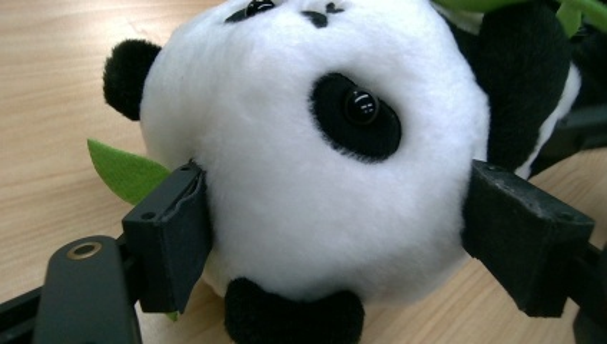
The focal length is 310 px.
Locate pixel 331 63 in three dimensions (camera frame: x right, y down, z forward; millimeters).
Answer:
(6, -25, 72)

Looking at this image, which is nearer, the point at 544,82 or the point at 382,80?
the point at 382,80

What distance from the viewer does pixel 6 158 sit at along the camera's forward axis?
14.4 centimetres

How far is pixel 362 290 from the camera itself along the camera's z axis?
0.076 metres

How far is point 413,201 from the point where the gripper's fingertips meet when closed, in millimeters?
42

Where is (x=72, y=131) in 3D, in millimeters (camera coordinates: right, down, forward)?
(-121, -22, 161)

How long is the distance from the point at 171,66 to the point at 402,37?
63 mm

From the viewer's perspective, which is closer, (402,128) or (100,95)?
(402,128)

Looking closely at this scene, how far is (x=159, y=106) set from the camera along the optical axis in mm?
93

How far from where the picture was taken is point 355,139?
0.239 feet

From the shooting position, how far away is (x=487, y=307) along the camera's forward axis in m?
0.169

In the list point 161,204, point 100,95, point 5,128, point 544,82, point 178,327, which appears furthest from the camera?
point 100,95

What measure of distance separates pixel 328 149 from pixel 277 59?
2.4 centimetres

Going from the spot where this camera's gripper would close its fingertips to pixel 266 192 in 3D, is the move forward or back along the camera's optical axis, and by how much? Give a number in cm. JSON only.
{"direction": "back", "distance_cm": 3.8}

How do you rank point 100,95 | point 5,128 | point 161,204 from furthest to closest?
point 100,95
point 5,128
point 161,204

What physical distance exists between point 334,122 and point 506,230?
0.145 feet

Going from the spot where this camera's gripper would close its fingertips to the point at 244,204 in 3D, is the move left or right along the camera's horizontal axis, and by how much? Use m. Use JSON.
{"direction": "left", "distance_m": 0.025}

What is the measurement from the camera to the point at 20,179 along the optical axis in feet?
0.459

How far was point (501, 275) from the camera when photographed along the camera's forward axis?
68mm

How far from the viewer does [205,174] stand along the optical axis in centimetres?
8.4

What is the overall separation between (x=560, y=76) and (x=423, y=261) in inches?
2.93

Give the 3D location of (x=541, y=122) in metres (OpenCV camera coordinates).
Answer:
(0.077, -0.016, 0.100)

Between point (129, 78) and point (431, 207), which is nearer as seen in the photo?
point (431, 207)

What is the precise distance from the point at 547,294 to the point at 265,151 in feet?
0.212

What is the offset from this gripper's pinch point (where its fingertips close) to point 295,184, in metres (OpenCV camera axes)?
(-0.012, 0.001, -0.040)

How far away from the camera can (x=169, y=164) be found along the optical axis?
4.06 inches

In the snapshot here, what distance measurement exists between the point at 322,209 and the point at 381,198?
0.045 feet
